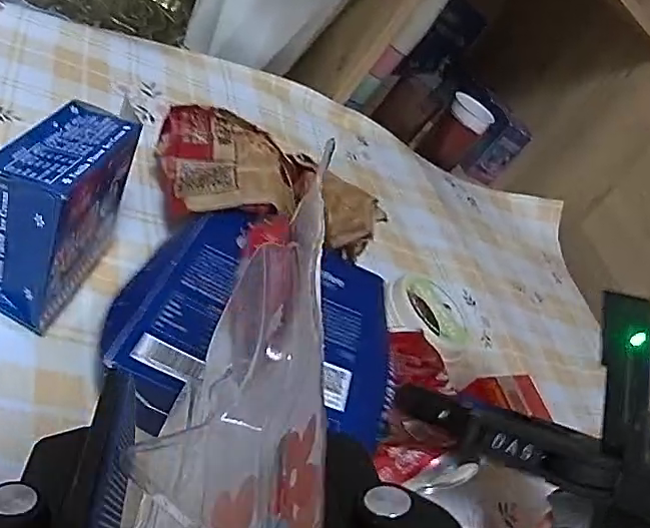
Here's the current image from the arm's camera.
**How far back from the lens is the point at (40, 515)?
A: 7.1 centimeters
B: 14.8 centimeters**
A

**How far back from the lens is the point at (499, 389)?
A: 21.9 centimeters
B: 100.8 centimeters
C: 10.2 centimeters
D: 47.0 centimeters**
D

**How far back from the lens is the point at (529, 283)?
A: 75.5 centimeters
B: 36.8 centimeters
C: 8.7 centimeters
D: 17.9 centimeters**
A

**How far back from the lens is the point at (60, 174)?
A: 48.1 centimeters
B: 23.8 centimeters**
B

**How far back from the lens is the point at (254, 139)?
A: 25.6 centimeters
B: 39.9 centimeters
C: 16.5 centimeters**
B

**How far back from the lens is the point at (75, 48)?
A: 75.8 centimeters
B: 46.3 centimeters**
B

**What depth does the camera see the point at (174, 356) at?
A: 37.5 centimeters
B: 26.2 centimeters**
B

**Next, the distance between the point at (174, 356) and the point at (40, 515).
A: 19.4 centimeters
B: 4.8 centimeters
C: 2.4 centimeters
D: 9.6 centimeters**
A

